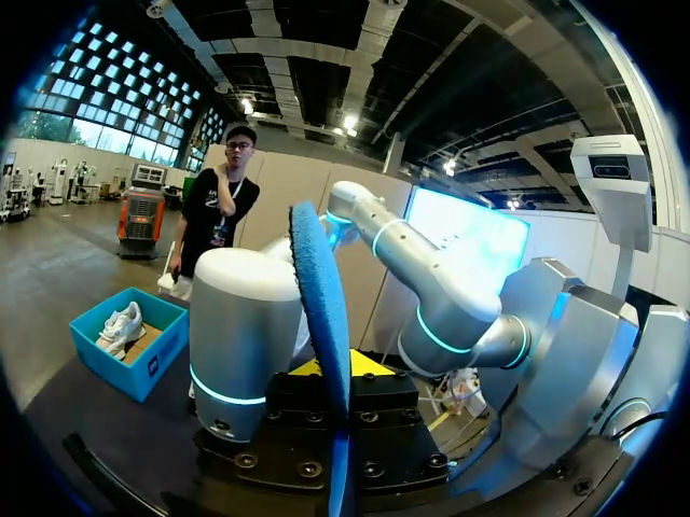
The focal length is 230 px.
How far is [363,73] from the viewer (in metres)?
3.376

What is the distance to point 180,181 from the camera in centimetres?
481.9

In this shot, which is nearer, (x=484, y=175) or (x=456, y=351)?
(x=456, y=351)

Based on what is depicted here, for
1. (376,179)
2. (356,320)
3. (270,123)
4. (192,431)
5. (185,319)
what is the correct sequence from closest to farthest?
1. (192,431)
2. (185,319)
3. (376,179)
4. (356,320)
5. (270,123)

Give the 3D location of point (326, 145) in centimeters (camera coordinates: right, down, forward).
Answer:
(-53.7, -370.5, 647.0)

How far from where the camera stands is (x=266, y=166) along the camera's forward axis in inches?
84.58

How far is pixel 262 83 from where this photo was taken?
448.7cm

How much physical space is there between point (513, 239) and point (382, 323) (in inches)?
60.70

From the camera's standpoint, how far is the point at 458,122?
3.931 m

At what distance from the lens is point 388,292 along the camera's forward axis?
2259mm

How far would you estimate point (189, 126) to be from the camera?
4.819 m

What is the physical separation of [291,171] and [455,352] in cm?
223.2

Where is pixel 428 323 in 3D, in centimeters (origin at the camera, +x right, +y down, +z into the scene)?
(13.2, 9.3, 32.8)

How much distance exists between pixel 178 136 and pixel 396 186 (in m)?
6.690

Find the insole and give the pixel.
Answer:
(321,324)

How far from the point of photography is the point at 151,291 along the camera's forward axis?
1958 mm

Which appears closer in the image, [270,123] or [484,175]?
[484,175]

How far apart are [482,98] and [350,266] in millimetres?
4040
